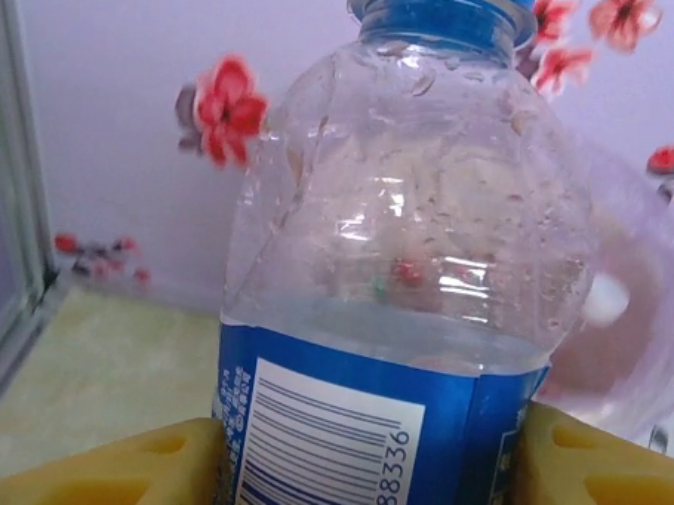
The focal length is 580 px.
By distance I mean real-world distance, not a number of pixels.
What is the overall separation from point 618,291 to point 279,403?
34.7cm

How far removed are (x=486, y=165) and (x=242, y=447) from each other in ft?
0.177

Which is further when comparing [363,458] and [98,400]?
[98,400]

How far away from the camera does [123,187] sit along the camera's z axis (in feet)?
2.037

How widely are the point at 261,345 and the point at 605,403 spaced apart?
27.4cm

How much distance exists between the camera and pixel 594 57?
1.595ft

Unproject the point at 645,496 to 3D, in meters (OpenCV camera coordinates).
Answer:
(0.037, 0.029, 0.070)

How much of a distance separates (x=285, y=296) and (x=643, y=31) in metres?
0.506

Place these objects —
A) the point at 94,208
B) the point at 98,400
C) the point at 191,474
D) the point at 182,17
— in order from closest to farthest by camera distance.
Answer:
the point at 191,474, the point at 182,17, the point at 98,400, the point at 94,208

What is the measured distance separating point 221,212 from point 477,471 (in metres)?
0.575

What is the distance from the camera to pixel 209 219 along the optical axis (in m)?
0.640

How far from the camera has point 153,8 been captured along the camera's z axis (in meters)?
0.492

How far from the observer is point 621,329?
34.9 centimetres

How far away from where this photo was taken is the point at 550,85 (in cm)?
50.6

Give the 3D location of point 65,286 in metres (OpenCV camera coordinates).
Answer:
(-0.317, 0.039, 0.690)

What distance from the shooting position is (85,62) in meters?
0.530

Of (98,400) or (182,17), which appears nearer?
(182,17)

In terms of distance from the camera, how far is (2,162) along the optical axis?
57.6 cm

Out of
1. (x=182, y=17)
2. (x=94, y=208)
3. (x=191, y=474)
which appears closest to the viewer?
(x=191, y=474)

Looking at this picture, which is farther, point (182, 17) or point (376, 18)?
point (182, 17)

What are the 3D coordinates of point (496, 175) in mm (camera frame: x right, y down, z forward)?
(23, -11, 82)

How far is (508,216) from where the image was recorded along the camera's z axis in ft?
0.264

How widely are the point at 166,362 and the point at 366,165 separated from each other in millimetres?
583
